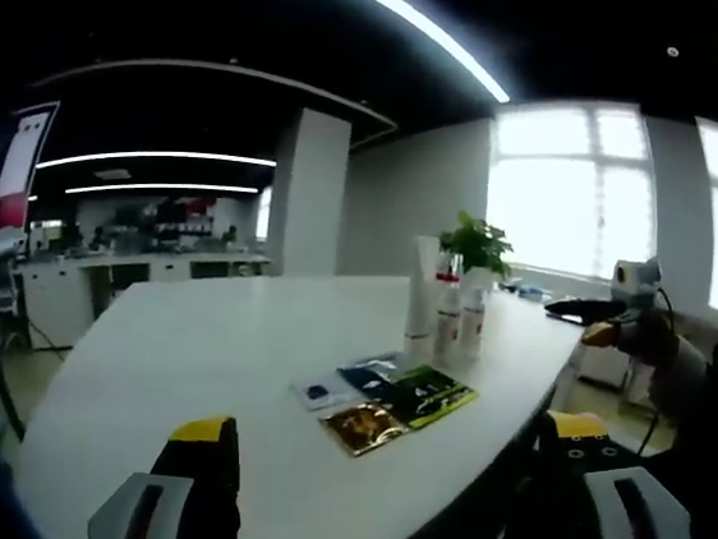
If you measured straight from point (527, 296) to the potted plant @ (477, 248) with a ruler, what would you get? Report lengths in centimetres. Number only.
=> 42
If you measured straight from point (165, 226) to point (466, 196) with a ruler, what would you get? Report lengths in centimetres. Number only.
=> 535
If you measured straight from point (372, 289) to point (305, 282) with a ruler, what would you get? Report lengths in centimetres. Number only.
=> 28
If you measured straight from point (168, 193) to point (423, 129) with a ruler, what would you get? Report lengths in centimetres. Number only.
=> 499
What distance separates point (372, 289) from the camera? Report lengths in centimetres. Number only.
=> 106
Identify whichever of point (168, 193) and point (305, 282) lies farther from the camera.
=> point (168, 193)
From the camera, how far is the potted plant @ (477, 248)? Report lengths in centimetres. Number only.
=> 109
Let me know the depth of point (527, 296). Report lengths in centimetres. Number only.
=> 118
